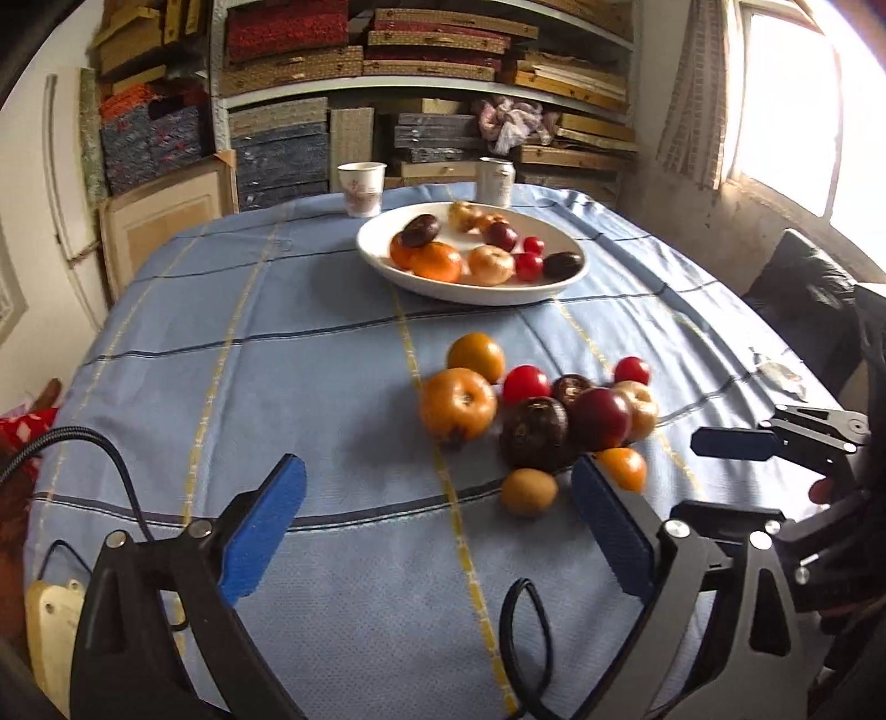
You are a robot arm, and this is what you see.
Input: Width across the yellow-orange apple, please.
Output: 44 mm
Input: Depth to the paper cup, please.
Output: 461 mm
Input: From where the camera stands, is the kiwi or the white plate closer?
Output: The kiwi
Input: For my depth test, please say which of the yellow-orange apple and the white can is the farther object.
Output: The white can
